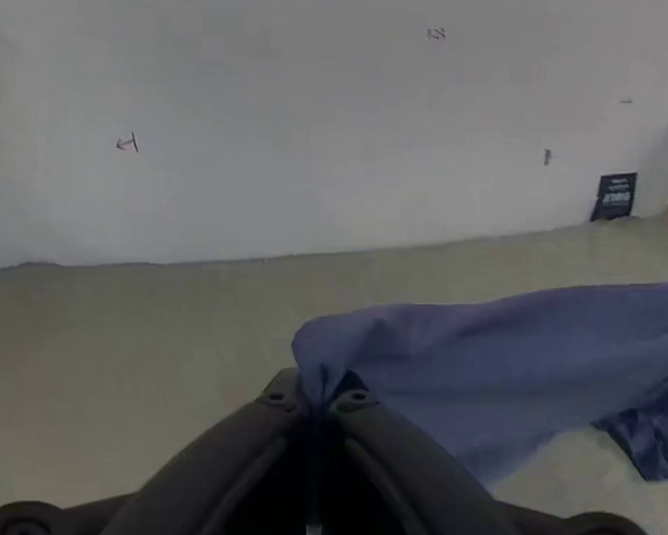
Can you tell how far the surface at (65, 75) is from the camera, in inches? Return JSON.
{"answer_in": 24.7}
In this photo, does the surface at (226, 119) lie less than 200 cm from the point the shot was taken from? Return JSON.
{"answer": true}
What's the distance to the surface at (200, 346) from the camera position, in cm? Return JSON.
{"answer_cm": 64.7}
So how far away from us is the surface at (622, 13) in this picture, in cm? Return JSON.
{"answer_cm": 73.9}
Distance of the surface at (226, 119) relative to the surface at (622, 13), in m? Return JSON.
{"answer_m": 1.022}
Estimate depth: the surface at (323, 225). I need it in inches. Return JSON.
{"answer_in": 35.7}
